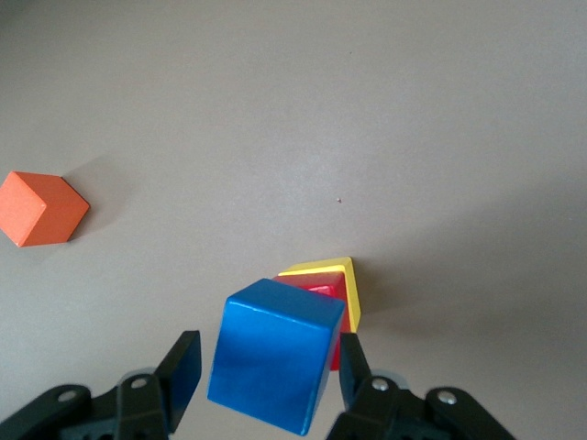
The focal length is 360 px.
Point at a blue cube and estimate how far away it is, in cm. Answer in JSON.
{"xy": [275, 365], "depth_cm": 14.9}
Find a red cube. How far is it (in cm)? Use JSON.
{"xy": [318, 290], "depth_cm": 19.5}
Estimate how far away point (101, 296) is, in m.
0.352
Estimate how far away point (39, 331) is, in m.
0.373
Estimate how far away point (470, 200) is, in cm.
26.7
